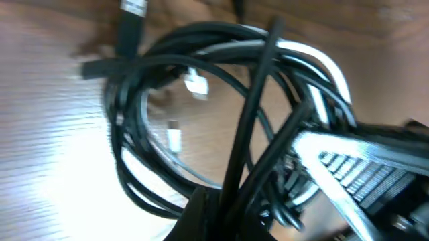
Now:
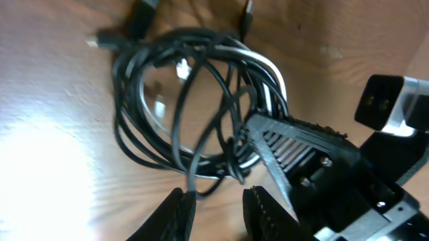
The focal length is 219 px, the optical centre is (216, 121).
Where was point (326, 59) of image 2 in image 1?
[388, 25]
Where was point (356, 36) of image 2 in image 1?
out of view
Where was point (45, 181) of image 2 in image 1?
[72, 218]
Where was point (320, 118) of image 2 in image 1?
[386, 101]
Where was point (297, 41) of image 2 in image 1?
[346, 10]
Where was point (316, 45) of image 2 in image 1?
[371, 10]
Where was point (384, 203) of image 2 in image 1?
out of view
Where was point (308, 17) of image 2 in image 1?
out of view
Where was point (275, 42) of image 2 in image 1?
[315, 17]
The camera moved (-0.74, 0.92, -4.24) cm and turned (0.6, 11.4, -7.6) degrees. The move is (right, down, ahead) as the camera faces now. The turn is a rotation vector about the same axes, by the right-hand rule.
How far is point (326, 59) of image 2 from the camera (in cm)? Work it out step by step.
Same point in image 1: (388, 25)
Lens distortion: small
With the camera's turn undone = (388, 25) rotated by (-0.6, -11.4, 7.6) degrees = (335, 57)
Parallax in x = 335 − 326 = 9 px, too small to triangulate
Estimated depth ≈ 37.5 cm
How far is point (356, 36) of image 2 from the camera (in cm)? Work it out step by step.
Same point in image 1: out of view, so can't triangulate
Estimated depth ≈ 40.4 cm
